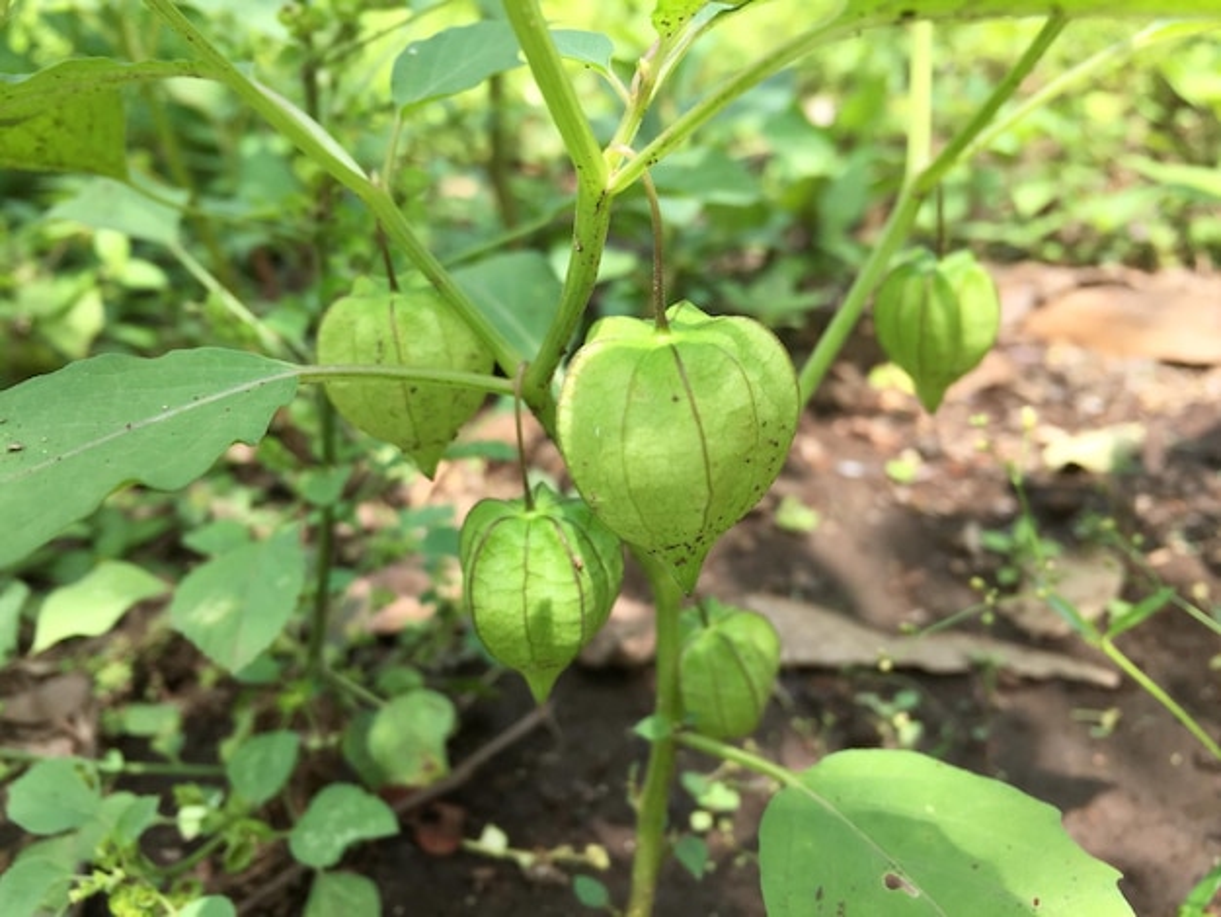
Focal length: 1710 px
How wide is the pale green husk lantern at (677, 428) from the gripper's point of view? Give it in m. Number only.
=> 0.028
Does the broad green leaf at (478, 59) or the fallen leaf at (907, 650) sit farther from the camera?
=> fallen leaf
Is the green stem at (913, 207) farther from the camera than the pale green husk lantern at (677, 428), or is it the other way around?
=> green stem
